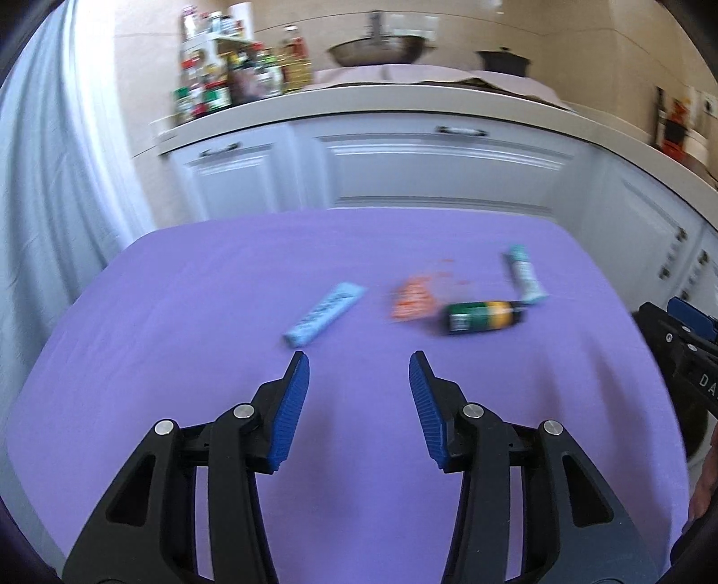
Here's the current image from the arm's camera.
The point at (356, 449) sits 146 mm from the camera.
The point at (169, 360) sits 199 mm from the camera.
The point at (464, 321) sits 193 mm from the camera.
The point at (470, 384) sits 172 mm from the camera.
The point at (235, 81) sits 530 mm from the camera.
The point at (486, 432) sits 65 mm from the camera.
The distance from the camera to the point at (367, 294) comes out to 248 mm.
